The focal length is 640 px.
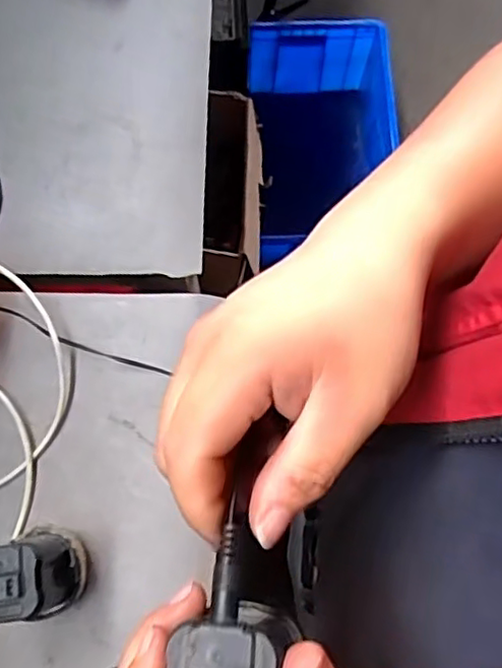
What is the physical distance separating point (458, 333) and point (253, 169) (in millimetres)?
852

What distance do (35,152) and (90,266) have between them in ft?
0.351

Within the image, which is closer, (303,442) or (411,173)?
(303,442)

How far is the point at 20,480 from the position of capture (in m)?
0.424

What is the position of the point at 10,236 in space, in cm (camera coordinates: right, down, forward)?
(-17.8, -7.3, 46.9)

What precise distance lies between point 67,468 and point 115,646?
11.4 cm

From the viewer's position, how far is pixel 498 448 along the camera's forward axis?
271 millimetres

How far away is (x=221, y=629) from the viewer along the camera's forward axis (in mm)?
205

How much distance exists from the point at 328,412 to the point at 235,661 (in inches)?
3.31

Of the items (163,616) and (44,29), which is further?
(44,29)

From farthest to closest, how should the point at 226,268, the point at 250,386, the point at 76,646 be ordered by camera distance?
the point at 226,268, the point at 76,646, the point at 250,386

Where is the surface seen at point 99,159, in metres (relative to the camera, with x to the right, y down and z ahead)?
(-0.117, -0.134, 0.489)

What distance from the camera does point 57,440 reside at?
0.431 m

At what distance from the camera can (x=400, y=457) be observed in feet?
1.072

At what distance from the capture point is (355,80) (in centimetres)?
158.8

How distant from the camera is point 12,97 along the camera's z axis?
1.635ft

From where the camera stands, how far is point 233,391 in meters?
0.210

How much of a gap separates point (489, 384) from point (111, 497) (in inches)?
10.31

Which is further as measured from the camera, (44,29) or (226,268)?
(226,268)

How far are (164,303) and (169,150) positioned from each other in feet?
0.401

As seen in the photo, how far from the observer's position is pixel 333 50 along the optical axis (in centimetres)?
147.4

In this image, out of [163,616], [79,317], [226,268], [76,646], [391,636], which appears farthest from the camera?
[226,268]

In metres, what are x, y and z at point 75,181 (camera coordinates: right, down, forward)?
(-0.134, -0.117, 0.485)
